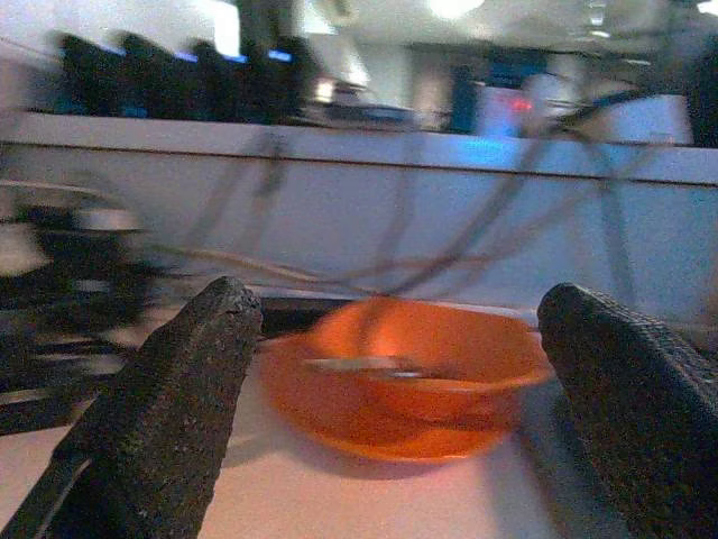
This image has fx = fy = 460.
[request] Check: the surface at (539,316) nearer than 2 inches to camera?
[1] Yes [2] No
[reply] [2] No
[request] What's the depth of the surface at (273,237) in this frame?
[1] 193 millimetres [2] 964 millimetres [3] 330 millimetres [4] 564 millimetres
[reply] [4] 564 millimetres
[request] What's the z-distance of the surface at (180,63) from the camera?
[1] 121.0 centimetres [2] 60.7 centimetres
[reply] [2] 60.7 centimetres
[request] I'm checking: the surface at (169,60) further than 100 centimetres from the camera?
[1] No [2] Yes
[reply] [1] No
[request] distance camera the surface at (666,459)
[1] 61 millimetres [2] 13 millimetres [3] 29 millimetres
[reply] [1] 61 millimetres
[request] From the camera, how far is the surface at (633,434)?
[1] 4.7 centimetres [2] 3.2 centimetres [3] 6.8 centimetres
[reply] [3] 6.8 centimetres
